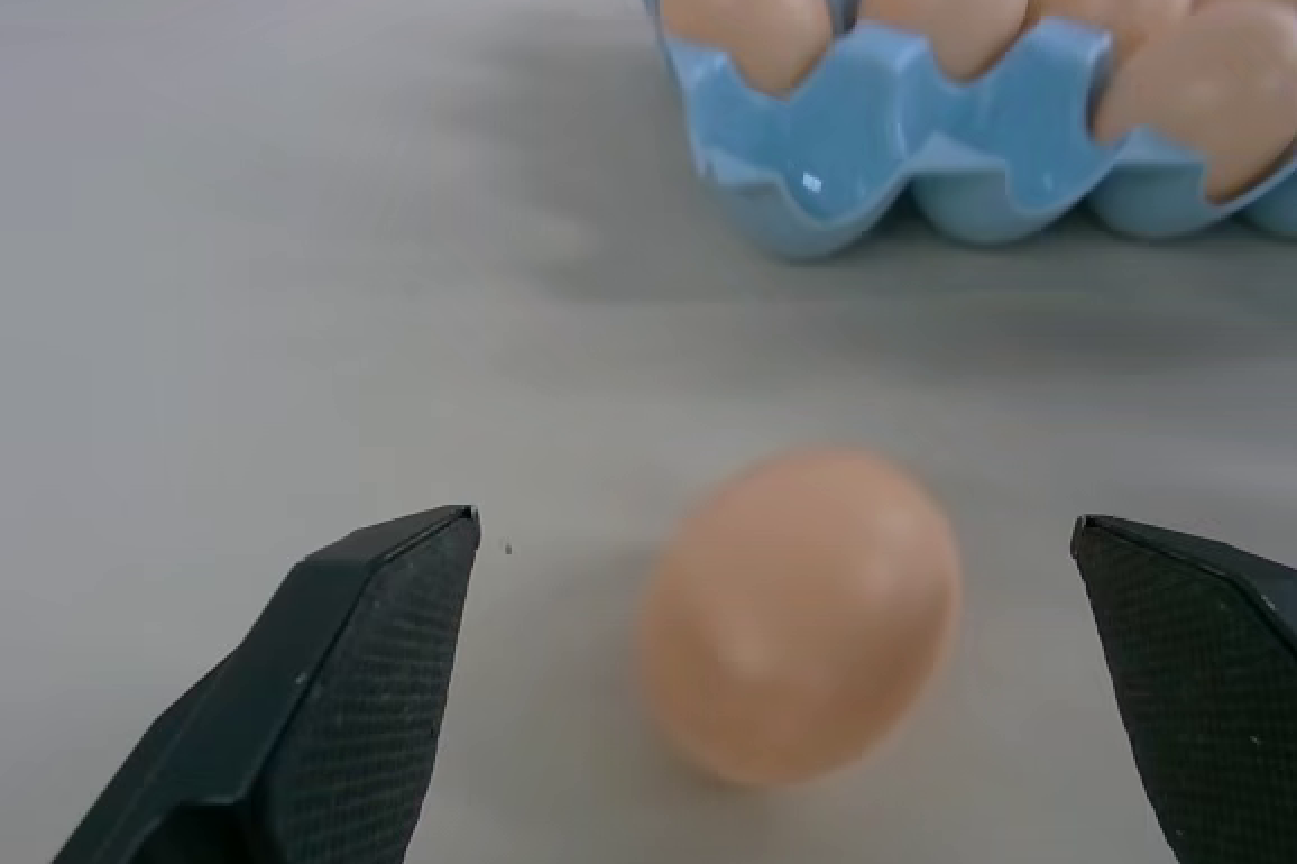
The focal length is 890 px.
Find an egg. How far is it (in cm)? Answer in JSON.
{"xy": [799, 607], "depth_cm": 11.2}
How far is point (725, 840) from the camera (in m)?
0.11
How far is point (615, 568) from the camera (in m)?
0.13
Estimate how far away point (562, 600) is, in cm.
12.2
